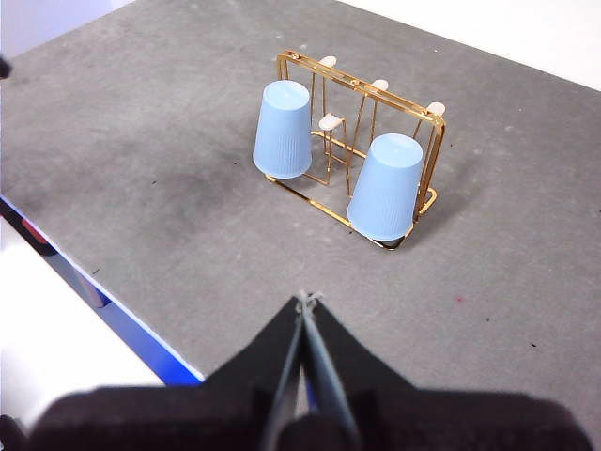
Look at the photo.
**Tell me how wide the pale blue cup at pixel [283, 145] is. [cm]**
6.4 cm

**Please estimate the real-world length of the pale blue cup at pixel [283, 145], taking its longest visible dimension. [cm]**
11.8 cm

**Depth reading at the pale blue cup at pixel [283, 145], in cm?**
51.0 cm

